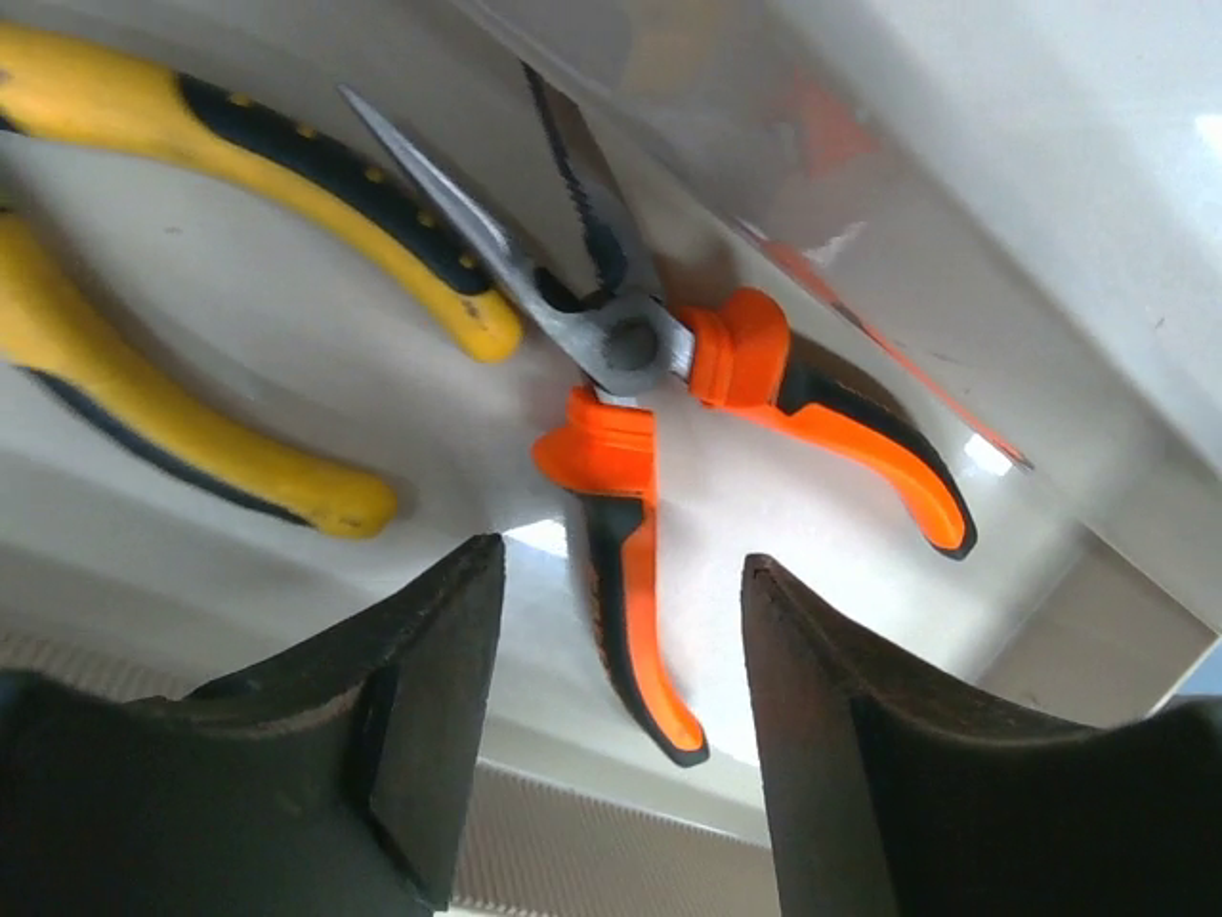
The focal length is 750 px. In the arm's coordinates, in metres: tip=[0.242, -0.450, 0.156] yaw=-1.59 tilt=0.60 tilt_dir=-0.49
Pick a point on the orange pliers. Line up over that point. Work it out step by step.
Orange pliers: pixel (732, 358)
Spot straight below the gripper: (619, 558)
Offset right in the picture ≈ 0.017 m
Offset up in the picture ≈ 0.041 m
Picture right, in the arm's axes = (cos(yaw), sin(yaw)) = (cos(-1.59), sin(-1.59)) = (-0.019, -1.000)
Picture up, in the arm's axes = (-sin(yaw), cos(yaw)) = (1.000, -0.019)
Move = offset right × picture right + offset up × picture up = 0.017 × (-0.019, -1.000) + 0.041 × (1.000, -0.019) = (0.041, -0.018) m
Goal = tip + move = (0.242, -0.450) + (0.041, -0.018) = (0.283, -0.468) m
Length of the move = √(0.041² + (-0.018)²) = 0.045 m
Lined up to begin with (within 0.02 m)? 0.045 ≥ 0.02, so no
